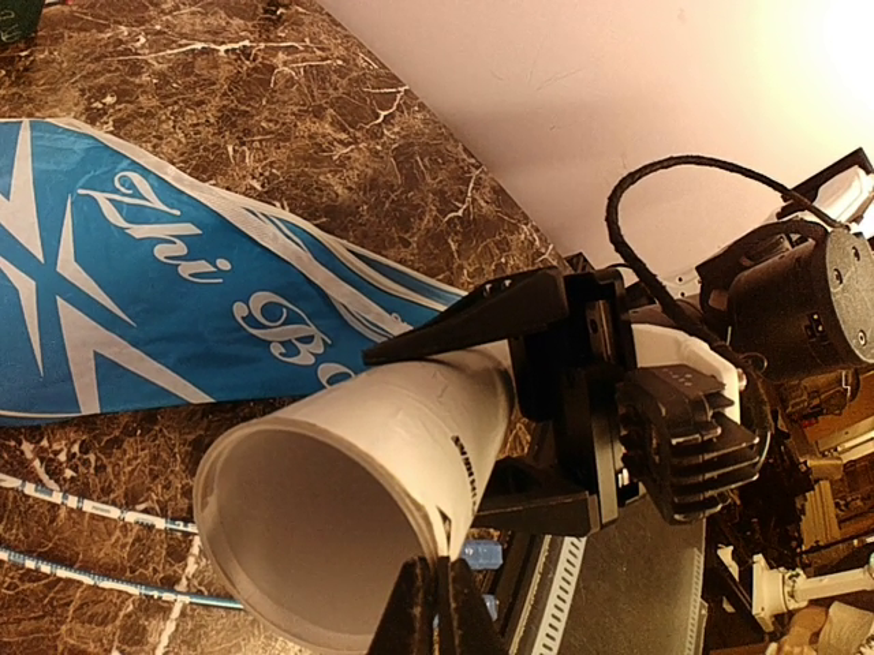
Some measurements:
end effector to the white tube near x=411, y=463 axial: 1.7 centimeters
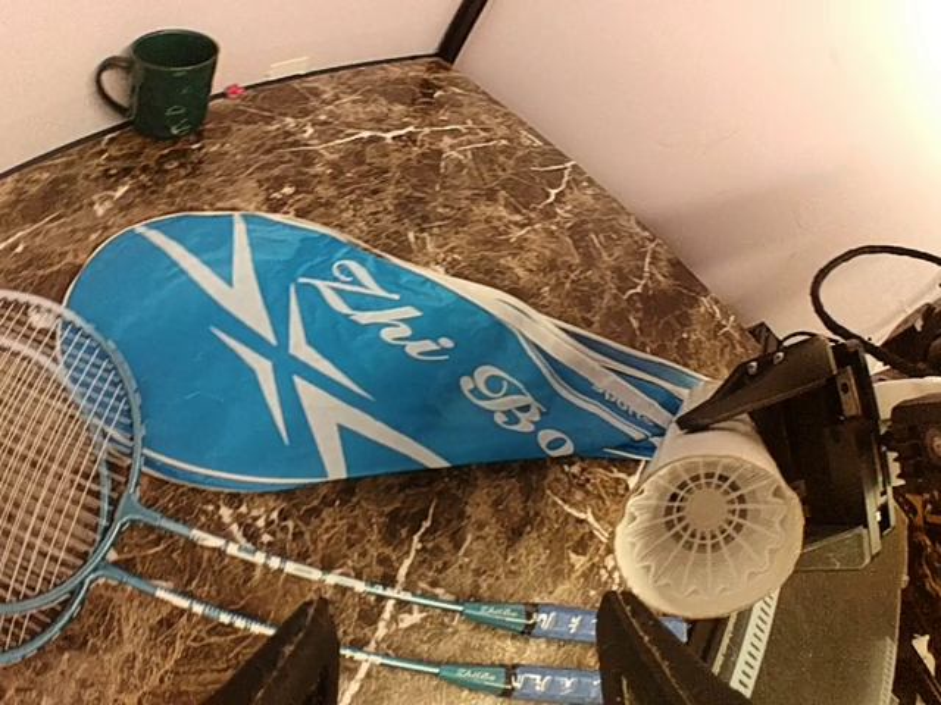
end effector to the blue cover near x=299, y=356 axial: 25.0 centimeters
